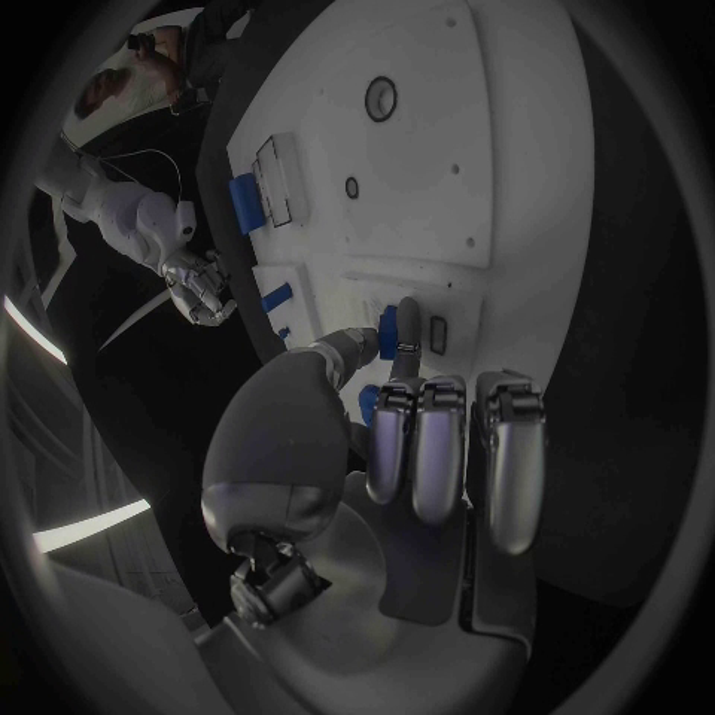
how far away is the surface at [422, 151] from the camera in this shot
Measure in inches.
It's roughly 3 inches from the lens.
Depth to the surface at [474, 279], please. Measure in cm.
10 centimeters from the camera.
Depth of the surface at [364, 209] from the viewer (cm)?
12 centimeters from the camera.
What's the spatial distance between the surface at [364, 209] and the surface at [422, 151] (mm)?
About 51 millimeters apart.
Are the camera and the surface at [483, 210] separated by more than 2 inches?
yep
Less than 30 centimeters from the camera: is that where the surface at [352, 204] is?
yep
